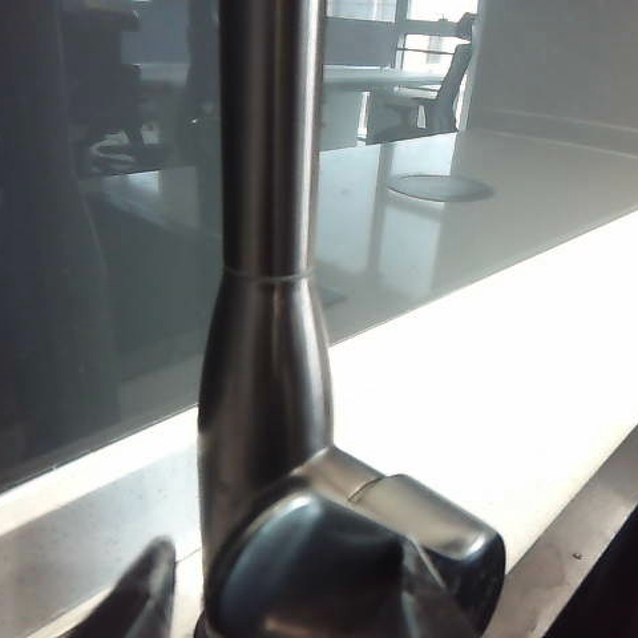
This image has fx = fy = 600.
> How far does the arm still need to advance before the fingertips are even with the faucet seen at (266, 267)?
approximately 0.079 m
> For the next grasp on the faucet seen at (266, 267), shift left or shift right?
left
